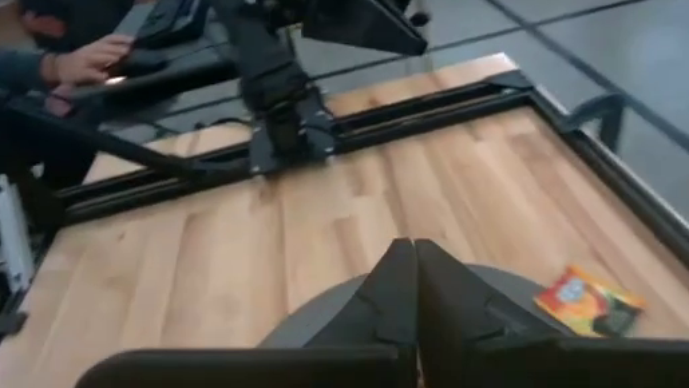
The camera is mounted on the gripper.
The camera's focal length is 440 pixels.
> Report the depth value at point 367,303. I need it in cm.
Point 367,303 sits about 7.1 centimetres away.
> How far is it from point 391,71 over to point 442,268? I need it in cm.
258.7 centimetres or so.
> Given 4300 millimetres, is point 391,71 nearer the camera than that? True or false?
True
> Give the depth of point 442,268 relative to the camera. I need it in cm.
8.6 centimetres or so.
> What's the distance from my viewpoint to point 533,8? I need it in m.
Depth: 2.958 metres.
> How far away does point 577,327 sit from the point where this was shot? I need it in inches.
That's 14.5 inches.
